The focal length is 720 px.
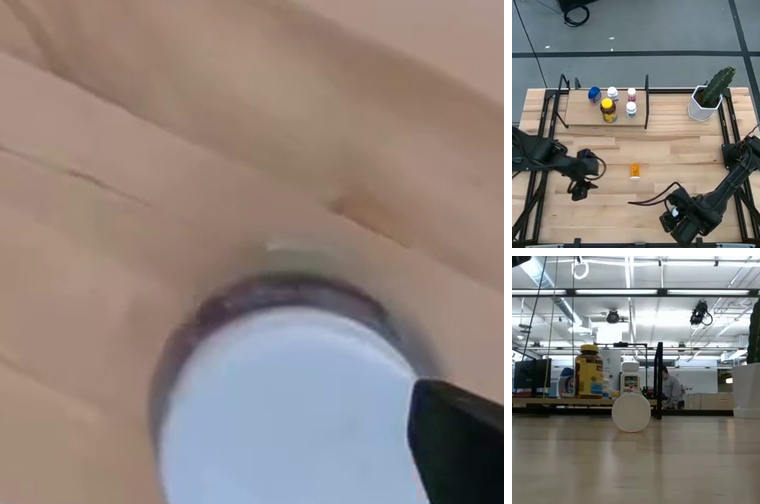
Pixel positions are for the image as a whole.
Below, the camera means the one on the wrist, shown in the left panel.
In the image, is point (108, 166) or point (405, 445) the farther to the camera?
point (108, 166)

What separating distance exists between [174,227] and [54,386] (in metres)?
0.071

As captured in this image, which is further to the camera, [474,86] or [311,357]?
[474,86]

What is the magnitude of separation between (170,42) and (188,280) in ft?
0.252

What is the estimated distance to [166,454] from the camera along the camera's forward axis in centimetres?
12.8

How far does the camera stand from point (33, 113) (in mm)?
234

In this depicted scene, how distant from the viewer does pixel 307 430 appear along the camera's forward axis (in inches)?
4.97

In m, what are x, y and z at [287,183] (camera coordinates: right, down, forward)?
(0.010, -0.021, 0.234)

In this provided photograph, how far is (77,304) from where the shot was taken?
0.240 meters

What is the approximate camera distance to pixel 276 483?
0.413 ft

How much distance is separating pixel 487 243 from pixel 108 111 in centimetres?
12.6

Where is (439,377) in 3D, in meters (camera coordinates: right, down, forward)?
(0.058, 0.040, 0.239)

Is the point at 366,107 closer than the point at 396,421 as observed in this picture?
No

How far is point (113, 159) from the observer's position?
0.770 ft

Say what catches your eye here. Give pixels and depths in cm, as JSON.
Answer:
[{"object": "white-capped bottle", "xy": [289, 445], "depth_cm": 12.6}]

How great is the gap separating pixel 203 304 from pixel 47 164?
0.071 meters

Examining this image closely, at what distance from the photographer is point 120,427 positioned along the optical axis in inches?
9.59

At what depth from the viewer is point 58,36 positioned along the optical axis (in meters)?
0.231
